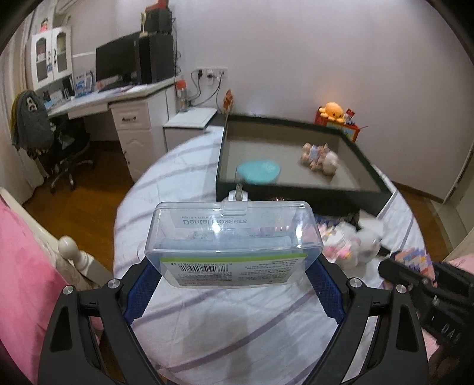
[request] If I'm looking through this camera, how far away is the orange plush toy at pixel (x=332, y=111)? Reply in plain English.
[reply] 104.3 centimeters, roughly.
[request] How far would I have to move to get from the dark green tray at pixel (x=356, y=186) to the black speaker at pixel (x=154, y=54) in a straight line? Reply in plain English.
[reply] 128.3 centimeters
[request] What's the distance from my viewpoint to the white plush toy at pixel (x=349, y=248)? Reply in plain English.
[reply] About 15.0 centimeters.
